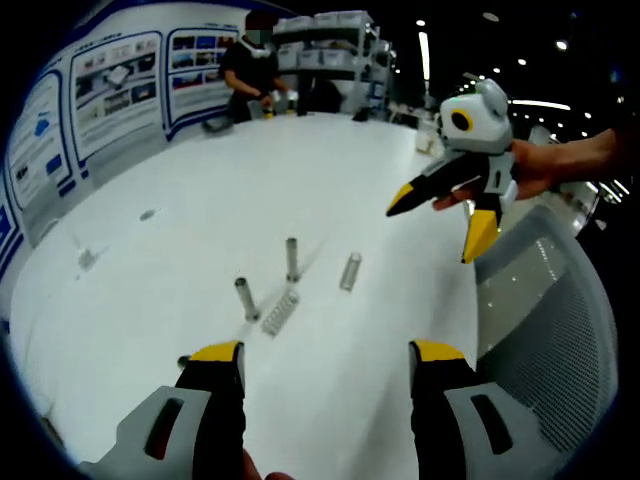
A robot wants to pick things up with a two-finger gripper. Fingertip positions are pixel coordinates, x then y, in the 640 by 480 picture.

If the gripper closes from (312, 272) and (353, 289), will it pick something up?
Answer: No

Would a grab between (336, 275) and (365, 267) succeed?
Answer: No

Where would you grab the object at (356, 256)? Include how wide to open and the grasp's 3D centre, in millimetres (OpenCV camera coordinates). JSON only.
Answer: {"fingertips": [[335, 266], [367, 275]], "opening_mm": 40, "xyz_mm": [34, 32, 258]}

